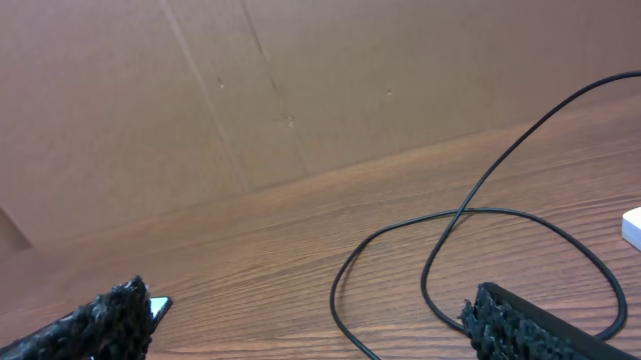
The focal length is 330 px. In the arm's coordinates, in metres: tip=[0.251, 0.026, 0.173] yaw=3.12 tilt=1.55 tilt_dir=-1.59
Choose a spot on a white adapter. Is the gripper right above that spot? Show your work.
White adapter: at (631, 226)
Spot straight below the gripper: below the image
Error right in the image ≈ 0.228 m
Error up in the image ≈ 0.163 m
Image right, in the arm's axes = (cos(yaw), sin(yaw)) = (cos(3.12), sin(3.12)) = (-1.000, 0.022)
Image up, in the arm's axes = (-sin(yaw), cos(yaw)) = (-0.022, -1.000)
Move = error right × image right + error up × image up = 0.228 × (-1.000, 0.022) + 0.163 × (-0.022, -1.000) = (-0.232, -0.158) m
New position = tip + move = (0.251, 0.026) + (-0.232, -0.158) = (0.019, -0.132) m
Length of the move = √((-0.232)² + (-0.158)²) = 0.281 m
Lined up (within 0.02 m)? 0.281 ≥ 0.02, so no
